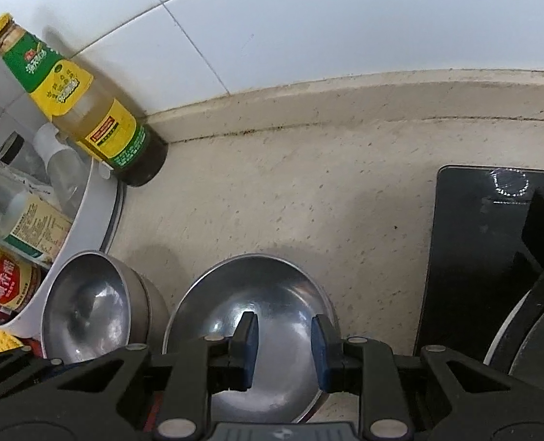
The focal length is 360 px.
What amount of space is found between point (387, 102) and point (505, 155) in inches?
4.24

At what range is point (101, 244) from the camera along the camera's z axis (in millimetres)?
372

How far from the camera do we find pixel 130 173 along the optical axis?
0.394 metres

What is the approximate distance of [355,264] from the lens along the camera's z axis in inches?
9.79

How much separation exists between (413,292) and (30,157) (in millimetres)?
534

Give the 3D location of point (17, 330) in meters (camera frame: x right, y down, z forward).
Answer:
(-0.302, 0.124, 0.334)

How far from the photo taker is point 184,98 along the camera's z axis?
37.5cm

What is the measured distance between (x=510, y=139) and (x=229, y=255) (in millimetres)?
253

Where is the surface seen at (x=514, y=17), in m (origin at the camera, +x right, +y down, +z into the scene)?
(0.167, -0.145, 0.180)

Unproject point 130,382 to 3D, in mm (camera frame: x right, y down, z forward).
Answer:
(-31, 35, 69)

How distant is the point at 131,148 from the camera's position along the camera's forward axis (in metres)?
0.375

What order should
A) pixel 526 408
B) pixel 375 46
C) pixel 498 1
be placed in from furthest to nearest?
pixel 375 46
pixel 498 1
pixel 526 408

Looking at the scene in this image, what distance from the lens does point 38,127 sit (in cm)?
50.0

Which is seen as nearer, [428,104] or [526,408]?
[526,408]

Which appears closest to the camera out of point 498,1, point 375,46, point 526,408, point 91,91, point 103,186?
point 526,408

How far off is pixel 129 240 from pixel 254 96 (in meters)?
0.204

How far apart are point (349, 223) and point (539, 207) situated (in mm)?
142

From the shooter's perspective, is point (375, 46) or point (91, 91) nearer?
point (375, 46)

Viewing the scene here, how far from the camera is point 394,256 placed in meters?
0.238

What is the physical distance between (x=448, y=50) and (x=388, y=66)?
0.175 feet

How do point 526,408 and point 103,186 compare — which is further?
point 103,186

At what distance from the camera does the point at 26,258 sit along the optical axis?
33.6 cm

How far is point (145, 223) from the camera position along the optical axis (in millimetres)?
381
